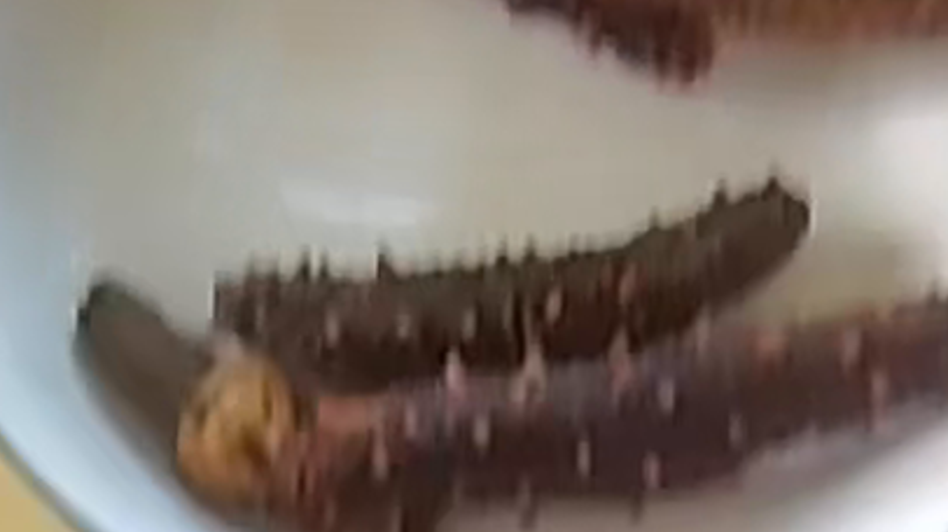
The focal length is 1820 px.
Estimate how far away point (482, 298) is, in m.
0.274
